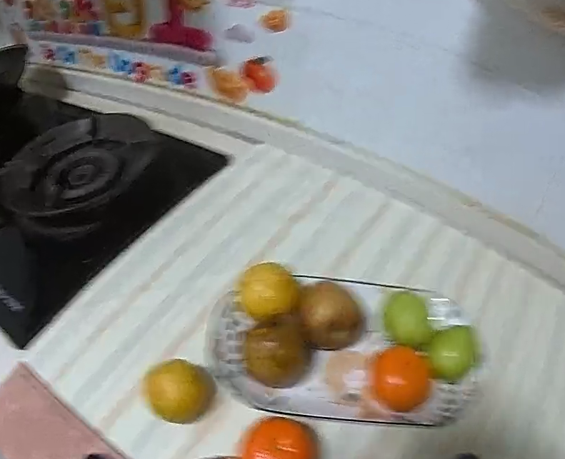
The z-distance from the camera to the point at <173, 262> is twenty inches.
The z-distance from the camera to the point at <529, 140> is eighteen inches.
The z-distance from the camera to the point at <152, 342> is seventeen inches.
The z-distance from the camera to the point at <187, 402> is fourteen inches.
The z-distance from the camera to the point at <397, 36> is nineteen inches.
The z-distance from the camera to the point at <144, 212> is twenty-three inches.
Going straight from the point at <144, 212> to the point at <187, 402> covers twelve inches.
The point at <278, 179> sits twenty-five inches from the camera.
